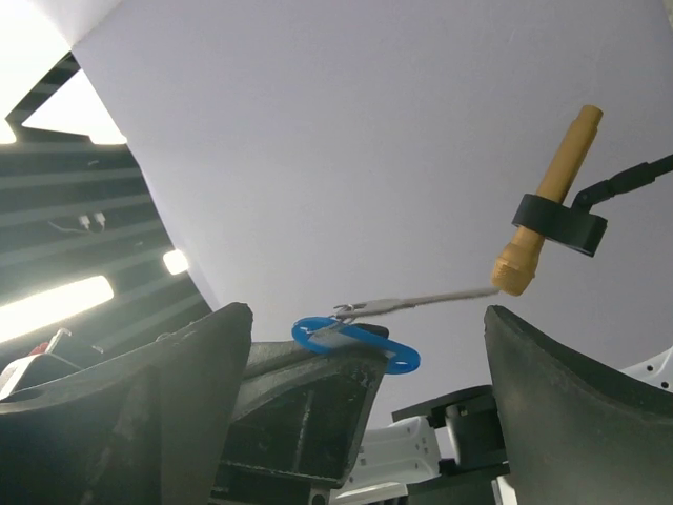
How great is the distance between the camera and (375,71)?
71.3cm

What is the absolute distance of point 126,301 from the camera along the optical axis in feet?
7.76

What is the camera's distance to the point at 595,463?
0.07m

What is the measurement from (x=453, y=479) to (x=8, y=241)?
210.3 centimetres

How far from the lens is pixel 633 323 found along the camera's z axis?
0.69 m

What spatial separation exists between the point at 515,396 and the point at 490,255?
2.173ft

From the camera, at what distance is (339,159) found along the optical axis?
2.550 ft

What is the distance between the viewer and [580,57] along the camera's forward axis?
60.5 cm

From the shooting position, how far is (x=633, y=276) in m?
0.67

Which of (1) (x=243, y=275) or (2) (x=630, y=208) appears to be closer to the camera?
(2) (x=630, y=208)

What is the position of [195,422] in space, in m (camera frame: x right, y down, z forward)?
(-0.032, 0.039, 0.107)

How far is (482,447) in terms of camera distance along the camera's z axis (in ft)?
1.52

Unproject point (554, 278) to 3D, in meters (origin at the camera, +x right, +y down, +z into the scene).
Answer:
(0.357, 0.042, 0.712)

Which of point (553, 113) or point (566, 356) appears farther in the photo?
point (553, 113)

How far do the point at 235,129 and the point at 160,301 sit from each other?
6.299 ft

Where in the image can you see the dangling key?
(409,302)

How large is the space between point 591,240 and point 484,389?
0.20m

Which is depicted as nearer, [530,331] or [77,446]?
[77,446]
